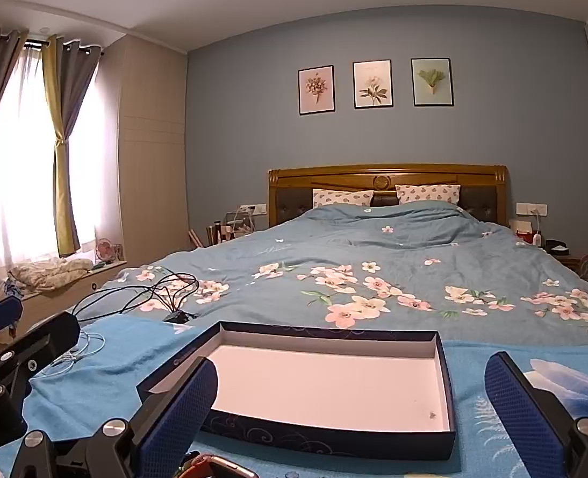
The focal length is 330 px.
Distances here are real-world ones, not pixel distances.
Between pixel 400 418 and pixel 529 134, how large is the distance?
8.061 ft

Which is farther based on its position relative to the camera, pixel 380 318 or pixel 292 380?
pixel 380 318

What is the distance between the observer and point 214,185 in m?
2.959

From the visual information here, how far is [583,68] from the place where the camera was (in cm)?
155.7

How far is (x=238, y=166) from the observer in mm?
2827

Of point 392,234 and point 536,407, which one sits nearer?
point 536,407

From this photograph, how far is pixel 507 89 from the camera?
188.3cm

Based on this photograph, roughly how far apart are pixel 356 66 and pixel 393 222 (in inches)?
52.24

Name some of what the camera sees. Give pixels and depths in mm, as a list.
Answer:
- empty box (447, 412): 232 mm

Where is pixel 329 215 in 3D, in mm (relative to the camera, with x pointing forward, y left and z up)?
(2130, -229, 150)

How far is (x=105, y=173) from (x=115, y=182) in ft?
0.548

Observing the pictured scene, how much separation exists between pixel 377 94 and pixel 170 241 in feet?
7.057

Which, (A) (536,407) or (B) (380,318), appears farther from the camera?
(B) (380,318)

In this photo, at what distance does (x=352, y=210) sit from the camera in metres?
2.113

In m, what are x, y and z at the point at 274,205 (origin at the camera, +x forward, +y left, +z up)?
(2.638, 0.160, 0.270)

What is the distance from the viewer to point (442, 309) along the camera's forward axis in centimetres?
69.9

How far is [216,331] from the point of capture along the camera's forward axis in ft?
1.460

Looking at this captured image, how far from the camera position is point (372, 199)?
2255 mm
